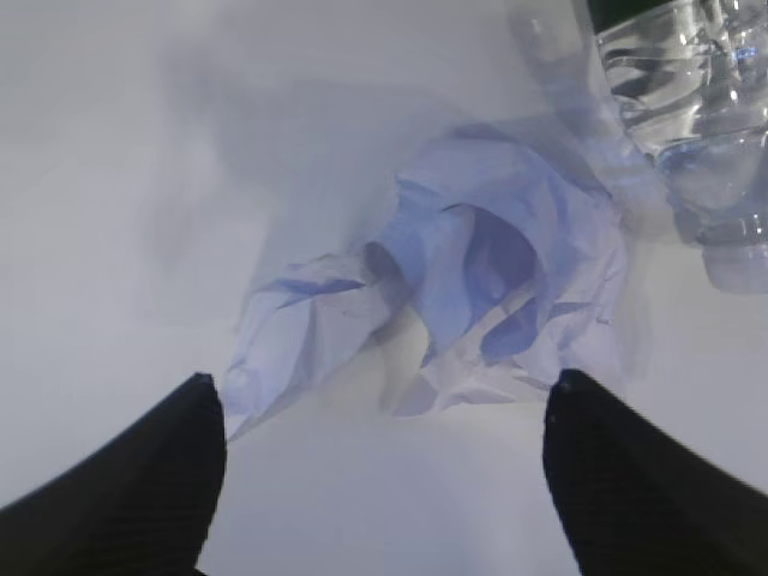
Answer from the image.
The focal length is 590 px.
Between the bottle and the paper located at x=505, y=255, which lies closer to the gripper fingers?
the paper
